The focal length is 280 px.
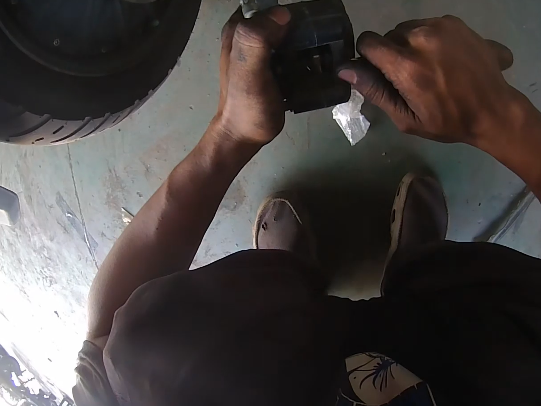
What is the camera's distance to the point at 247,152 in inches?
8.03

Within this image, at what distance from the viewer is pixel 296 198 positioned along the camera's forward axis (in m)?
0.455

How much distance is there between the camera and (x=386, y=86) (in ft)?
0.508

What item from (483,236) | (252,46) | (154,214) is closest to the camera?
(252,46)

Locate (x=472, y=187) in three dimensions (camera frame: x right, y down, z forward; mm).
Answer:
(363, -30, 400)

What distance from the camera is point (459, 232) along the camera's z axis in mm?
425

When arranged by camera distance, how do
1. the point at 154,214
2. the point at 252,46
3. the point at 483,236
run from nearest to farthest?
the point at 252,46 < the point at 154,214 < the point at 483,236

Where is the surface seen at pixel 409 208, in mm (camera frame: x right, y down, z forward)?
(221, 8, 398)

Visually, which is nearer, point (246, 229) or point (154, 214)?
point (154, 214)

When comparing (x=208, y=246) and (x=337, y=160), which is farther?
(x=208, y=246)

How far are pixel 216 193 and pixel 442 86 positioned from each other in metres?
0.181

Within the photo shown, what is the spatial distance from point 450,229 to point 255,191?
0.372 metres

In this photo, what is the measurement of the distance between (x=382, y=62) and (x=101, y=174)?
615 millimetres

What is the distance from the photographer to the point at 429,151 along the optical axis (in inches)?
15.66

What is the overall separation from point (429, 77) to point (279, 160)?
350mm

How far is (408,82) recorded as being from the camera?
0.438ft

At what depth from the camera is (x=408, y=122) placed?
6.23 inches

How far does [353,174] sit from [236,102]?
32.9 cm

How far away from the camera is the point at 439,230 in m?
0.395

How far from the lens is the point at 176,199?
0.197 meters

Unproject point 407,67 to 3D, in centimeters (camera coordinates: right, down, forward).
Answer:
(7.7, -7.6, 12.7)

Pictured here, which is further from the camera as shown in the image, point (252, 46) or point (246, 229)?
point (246, 229)

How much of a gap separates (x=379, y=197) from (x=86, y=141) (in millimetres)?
629
